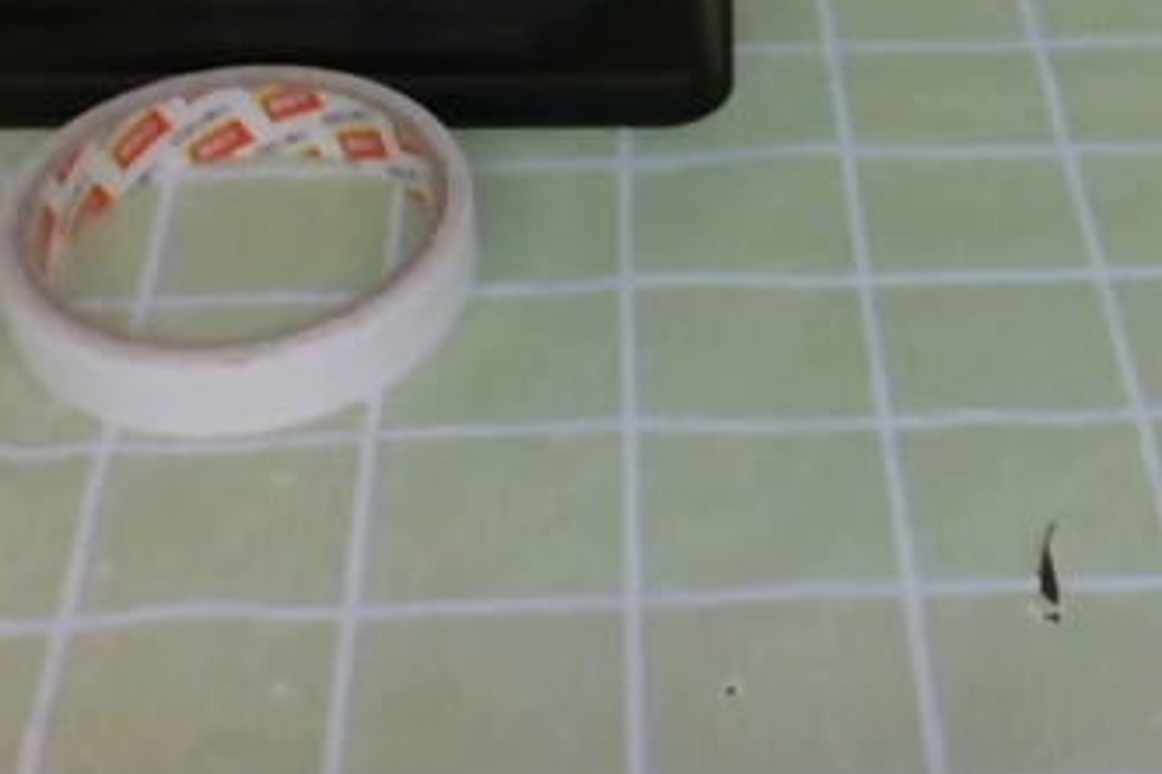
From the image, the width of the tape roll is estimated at 0.09 meters.
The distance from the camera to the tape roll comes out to 0.43 meters.
